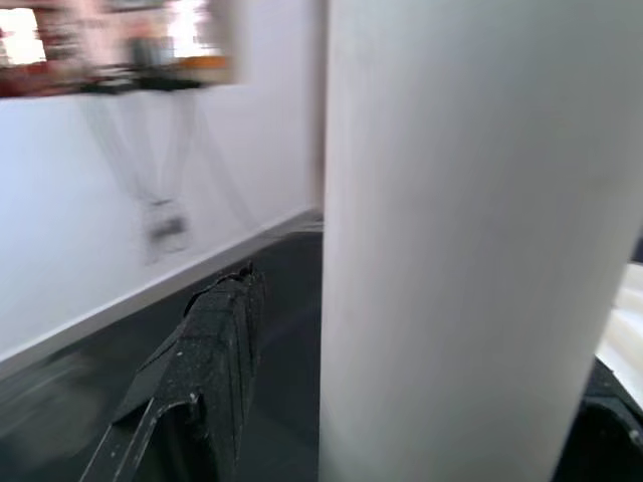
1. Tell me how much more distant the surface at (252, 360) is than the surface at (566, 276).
4cm
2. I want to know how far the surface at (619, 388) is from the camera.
6cm
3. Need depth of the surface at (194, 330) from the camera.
7cm
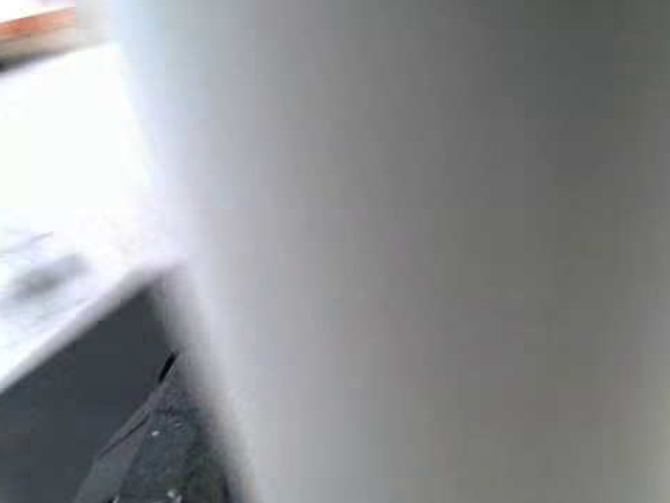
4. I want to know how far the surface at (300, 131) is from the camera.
6cm
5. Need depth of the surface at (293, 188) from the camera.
7cm
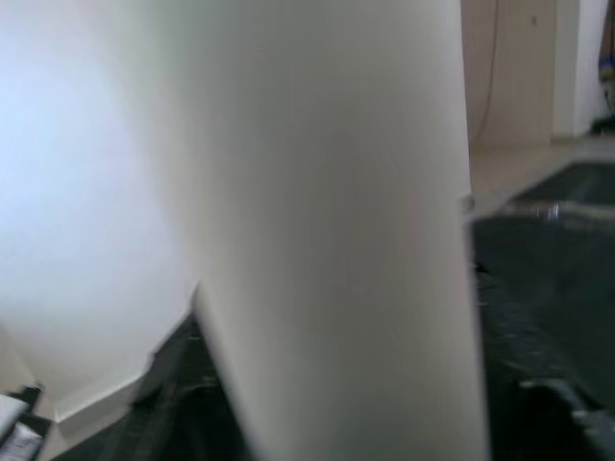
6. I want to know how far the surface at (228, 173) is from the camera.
6cm
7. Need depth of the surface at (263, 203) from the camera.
6cm
